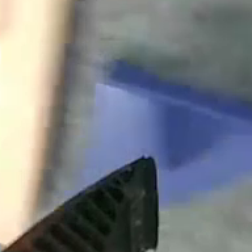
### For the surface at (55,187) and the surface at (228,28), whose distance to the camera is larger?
surface at (55,187)

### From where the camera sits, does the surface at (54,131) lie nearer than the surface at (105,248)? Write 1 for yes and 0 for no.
0

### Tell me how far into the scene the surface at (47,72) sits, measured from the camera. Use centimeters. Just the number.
12.1

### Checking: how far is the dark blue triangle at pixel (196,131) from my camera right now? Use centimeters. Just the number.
12.4

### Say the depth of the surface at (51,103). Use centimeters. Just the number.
13.1

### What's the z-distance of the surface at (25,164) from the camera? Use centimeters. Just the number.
13.5

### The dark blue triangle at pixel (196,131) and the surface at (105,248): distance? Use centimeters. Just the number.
3.4

